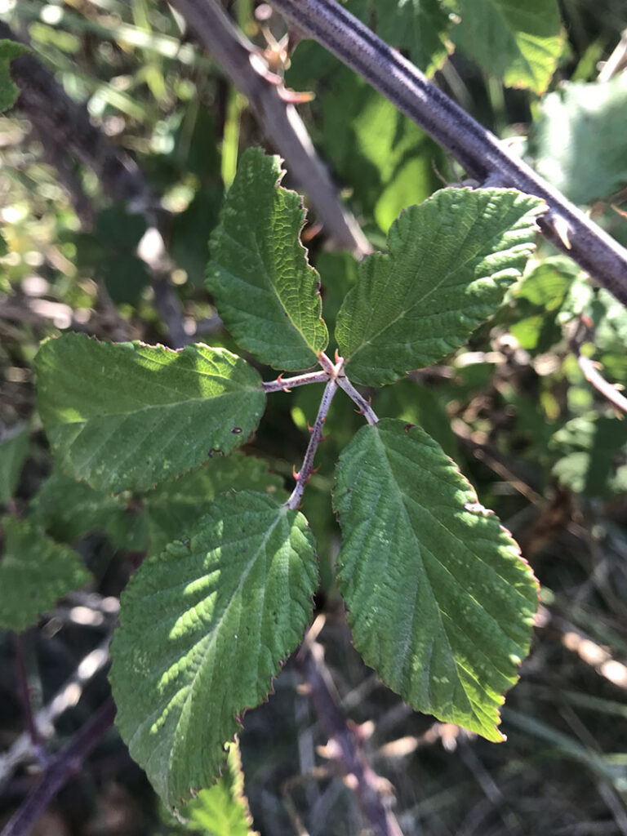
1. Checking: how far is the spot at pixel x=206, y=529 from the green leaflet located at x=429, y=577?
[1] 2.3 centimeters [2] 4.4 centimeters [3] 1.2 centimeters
2
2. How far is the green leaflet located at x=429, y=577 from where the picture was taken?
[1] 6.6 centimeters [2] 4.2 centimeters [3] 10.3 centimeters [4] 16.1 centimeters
4
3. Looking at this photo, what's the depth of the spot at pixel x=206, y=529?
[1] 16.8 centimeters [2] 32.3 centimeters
1
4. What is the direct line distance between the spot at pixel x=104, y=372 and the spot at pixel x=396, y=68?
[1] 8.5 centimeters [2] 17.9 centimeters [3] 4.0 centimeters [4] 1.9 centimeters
1
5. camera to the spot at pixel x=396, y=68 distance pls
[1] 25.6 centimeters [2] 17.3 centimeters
2
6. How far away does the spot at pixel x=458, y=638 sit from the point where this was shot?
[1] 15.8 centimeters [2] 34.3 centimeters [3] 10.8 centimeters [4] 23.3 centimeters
1
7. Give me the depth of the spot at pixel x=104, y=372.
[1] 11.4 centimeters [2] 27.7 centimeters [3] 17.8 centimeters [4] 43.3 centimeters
3
